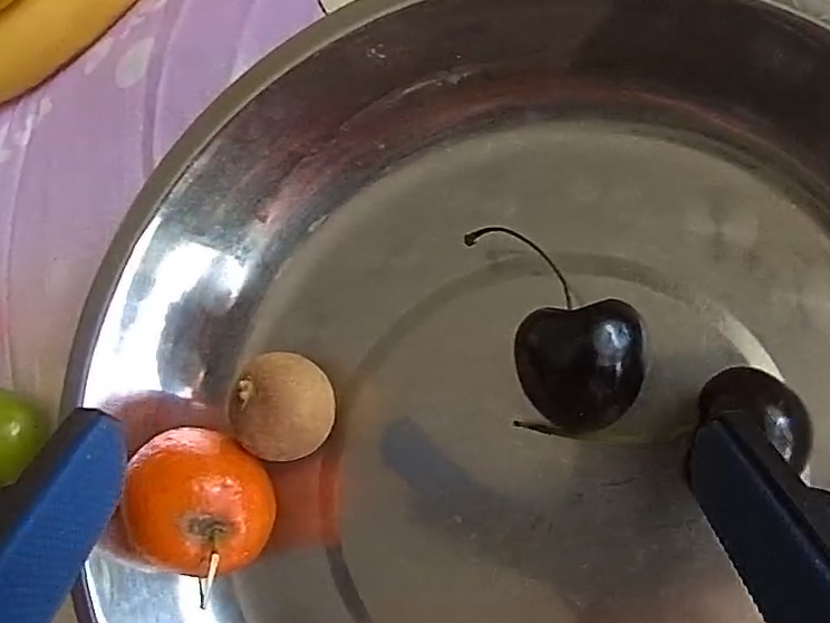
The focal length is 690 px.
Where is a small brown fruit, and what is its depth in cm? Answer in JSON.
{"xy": [281, 406], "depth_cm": 14.4}
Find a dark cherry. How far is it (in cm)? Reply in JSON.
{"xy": [576, 362], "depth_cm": 12.5}
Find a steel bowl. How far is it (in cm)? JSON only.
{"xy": [614, 6], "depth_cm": 13.5}
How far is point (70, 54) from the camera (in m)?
0.233
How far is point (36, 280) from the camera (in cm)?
20.7
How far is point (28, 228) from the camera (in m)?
0.216
